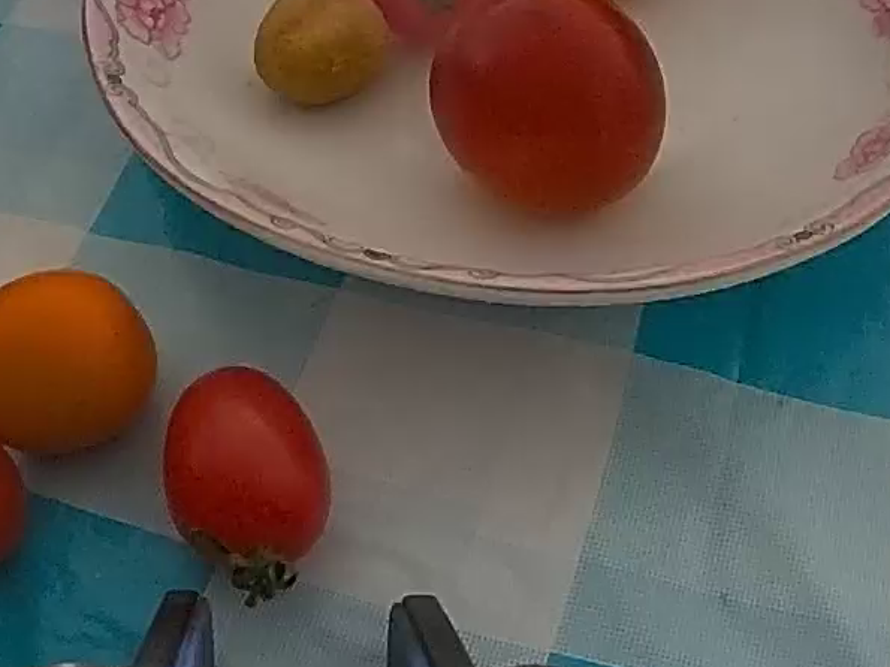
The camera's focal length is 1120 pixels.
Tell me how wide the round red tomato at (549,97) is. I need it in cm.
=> 4.2 cm
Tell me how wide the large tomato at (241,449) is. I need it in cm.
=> 3.1 cm
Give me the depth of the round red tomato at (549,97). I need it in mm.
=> 179 mm
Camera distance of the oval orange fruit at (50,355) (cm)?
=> 17.9 cm
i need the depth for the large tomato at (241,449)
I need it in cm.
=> 16.8 cm
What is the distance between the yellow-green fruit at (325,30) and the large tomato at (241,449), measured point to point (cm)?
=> 9.0 cm
